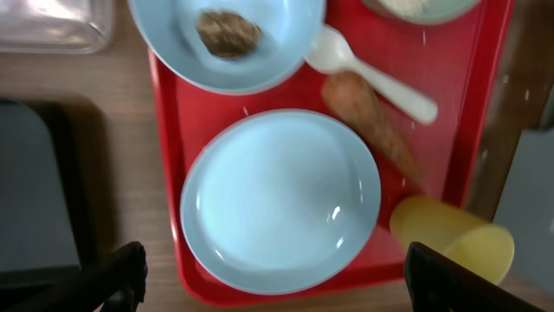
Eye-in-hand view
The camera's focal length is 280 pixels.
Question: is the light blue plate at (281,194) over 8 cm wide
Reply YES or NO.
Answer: YES

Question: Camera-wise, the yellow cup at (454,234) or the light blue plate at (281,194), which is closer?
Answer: The yellow cup is nearer the lens.

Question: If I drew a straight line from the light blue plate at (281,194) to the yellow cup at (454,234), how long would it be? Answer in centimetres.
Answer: ~14.8 cm

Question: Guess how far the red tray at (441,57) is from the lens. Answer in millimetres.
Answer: The red tray at (441,57) sits about 257 mm away.

